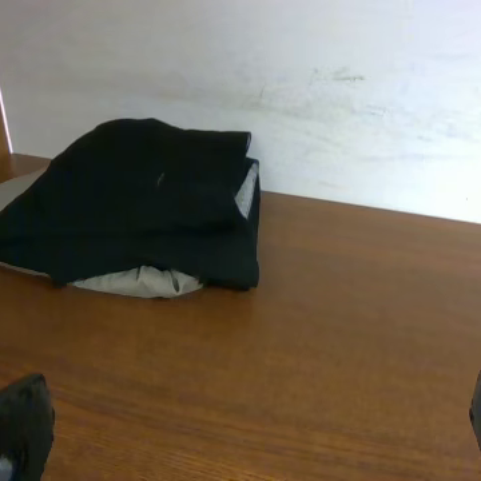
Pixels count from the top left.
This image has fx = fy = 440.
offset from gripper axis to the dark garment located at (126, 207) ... Left: 147 millimetres, down: 96 millimetres
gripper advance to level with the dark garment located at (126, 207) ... 353 millimetres
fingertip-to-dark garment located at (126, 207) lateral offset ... Left: 147 millimetres
